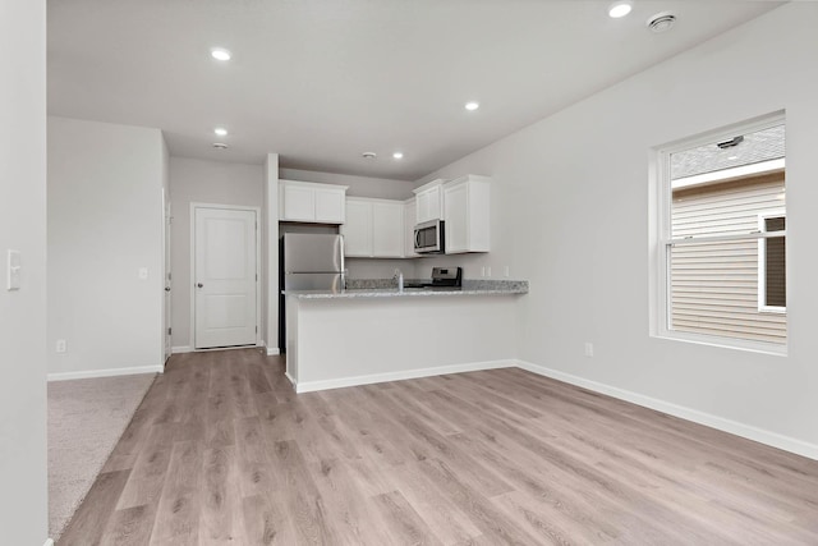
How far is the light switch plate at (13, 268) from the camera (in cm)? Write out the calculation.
Edges: (14, 250), (13, 291)
True size ≈ 12.5 cm
Size in the image = sqrt((14 - 13)^2 + (291 - 250)^2) = 41 px
Focal length ≈ 420 px
Depth = focal length * true size / size in the image = 420 * 12.5 / 41 = 128.0 cm
